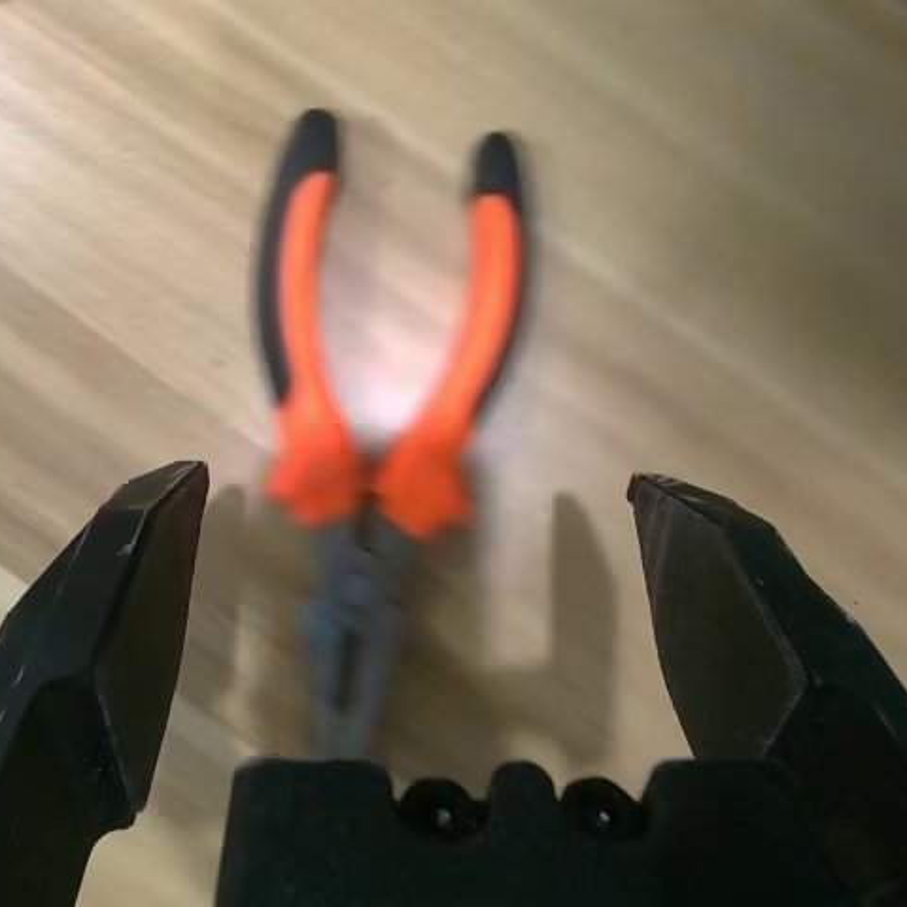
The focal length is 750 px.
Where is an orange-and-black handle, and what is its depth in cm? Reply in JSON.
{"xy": [422, 492], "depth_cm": 16.2}
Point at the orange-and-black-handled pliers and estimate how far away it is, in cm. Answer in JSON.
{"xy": [373, 518], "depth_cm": 16.5}
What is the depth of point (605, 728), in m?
0.165
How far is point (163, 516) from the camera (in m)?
0.104
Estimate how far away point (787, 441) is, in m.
0.168
